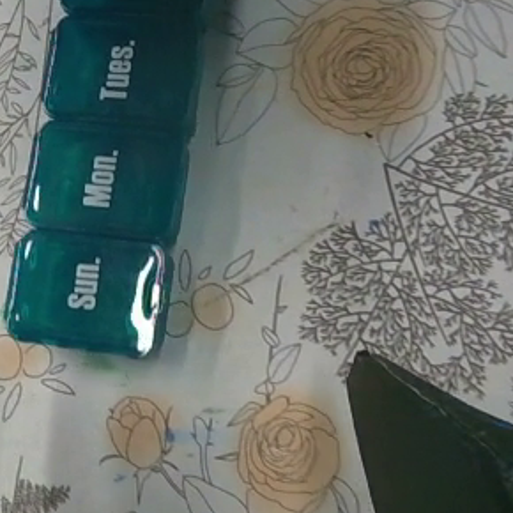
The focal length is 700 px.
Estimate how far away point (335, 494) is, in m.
0.174
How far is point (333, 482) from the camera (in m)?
0.175
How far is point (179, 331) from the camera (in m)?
0.188
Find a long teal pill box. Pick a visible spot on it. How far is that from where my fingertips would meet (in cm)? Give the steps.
Where the fingertips would meet: pixel (163, 368), depth ≈ 14.9 cm
Long teal pill box: pixel (84, 290), depth ≈ 17.0 cm
Ahead = object depth - fingertip depth = 17.0 - 14.9 = 2.1 cm
Right of the fingertips ≈ -2.0 cm
Down from the fingertips ≈ -1.6 cm
Distance = sqrt(ahead^2 + right^2 + down^2) = sqrt(2.1^2 + (-2.0)^2 + (-1.6)^2) = 3.3 cm
